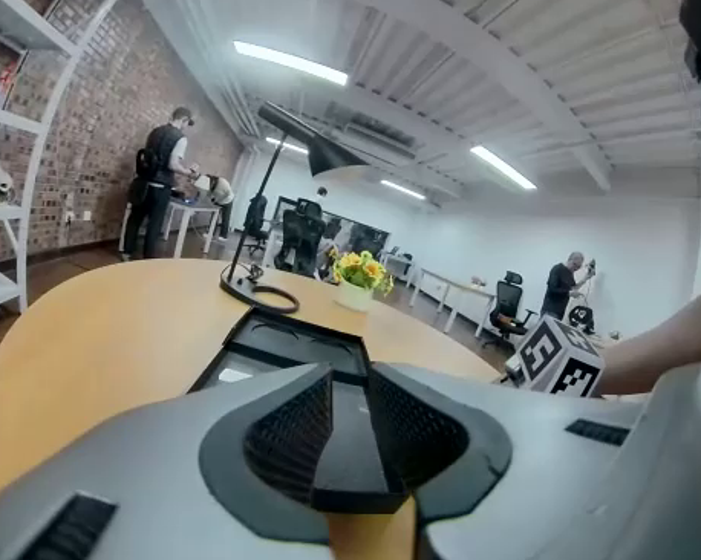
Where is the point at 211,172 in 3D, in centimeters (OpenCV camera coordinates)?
(-279.6, -206.8, 389.4)

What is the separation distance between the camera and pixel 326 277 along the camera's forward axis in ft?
8.249

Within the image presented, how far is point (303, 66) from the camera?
1607mm

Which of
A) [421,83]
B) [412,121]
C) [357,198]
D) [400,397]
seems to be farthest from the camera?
[357,198]

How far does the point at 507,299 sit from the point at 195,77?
18.142ft

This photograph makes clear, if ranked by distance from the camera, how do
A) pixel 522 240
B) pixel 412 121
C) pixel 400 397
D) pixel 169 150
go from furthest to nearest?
pixel 522 240 → pixel 412 121 → pixel 169 150 → pixel 400 397

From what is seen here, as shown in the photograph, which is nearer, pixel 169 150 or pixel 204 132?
pixel 169 150

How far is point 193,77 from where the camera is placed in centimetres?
201.2

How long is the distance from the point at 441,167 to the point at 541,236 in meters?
2.358

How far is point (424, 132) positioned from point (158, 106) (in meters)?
3.571

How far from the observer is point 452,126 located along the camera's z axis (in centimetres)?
275.7

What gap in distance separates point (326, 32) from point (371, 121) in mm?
1772

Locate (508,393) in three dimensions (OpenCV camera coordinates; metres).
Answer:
(0.053, 0.041, 0.068)

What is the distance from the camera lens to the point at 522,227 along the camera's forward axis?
10.983 ft

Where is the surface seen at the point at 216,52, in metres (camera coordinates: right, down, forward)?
(-1.656, -2.639, 1.732)

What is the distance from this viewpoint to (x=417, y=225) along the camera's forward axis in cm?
512.0

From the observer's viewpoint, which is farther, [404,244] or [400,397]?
[404,244]

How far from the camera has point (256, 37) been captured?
1.730 meters

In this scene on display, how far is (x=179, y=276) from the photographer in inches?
20.17

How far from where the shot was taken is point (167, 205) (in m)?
1.946

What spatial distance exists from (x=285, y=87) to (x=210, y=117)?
141.7 cm

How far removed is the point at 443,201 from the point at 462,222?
2.516 ft

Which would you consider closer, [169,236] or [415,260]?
[169,236]
